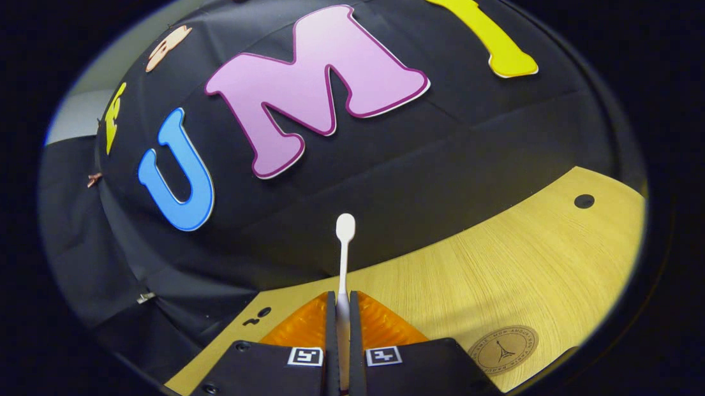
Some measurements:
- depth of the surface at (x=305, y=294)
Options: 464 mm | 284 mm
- 464 mm
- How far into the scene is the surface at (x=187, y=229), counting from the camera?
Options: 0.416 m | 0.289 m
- 0.416 m
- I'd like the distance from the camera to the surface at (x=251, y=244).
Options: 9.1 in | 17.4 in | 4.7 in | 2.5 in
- 17.4 in
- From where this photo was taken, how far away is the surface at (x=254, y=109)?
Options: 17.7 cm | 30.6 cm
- 30.6 cm
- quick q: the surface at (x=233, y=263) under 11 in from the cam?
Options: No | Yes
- No
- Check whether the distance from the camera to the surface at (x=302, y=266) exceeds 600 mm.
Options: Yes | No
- No
